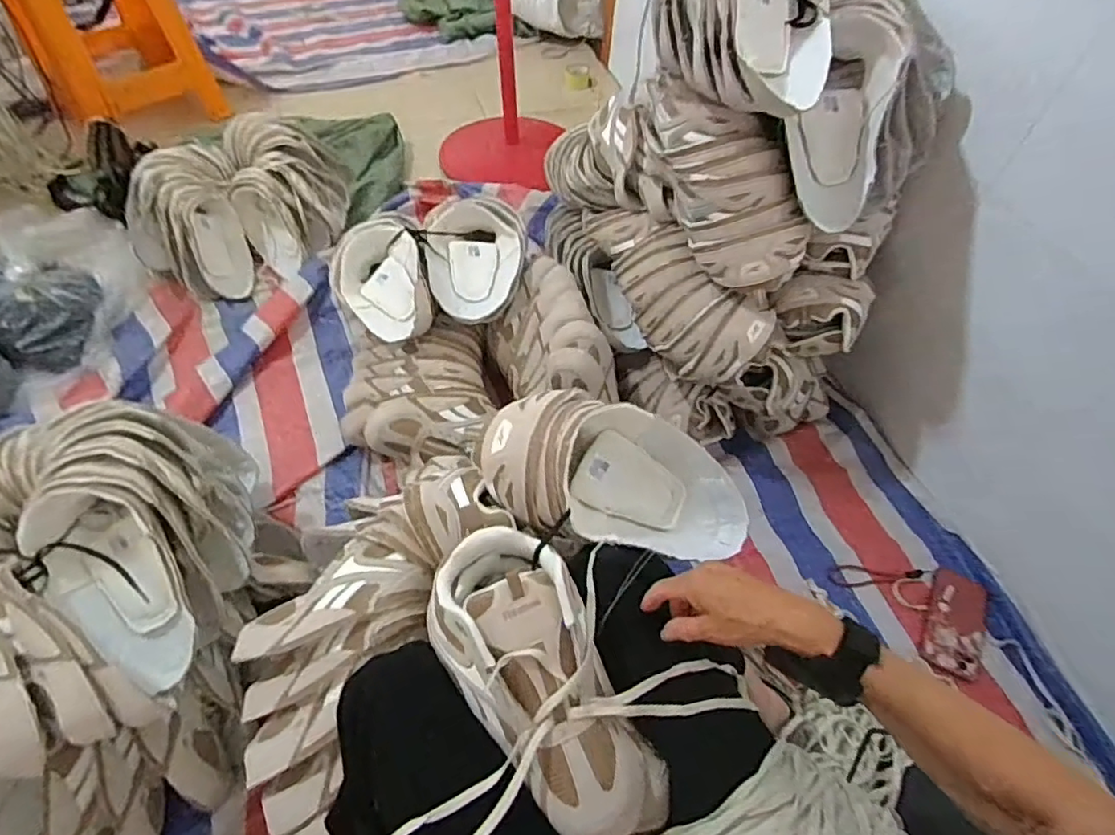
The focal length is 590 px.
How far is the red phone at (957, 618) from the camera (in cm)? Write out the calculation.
Edges: (965, 576), (944, 677)
True size across the view: about 15.7 cm
Size in the image = sqrt((965 - 944)^2 + (677 - 576)^2) = 103 px
Depth = focal length * true size / size in the image = 590 * 15.7 / 103 = 89.9 cm
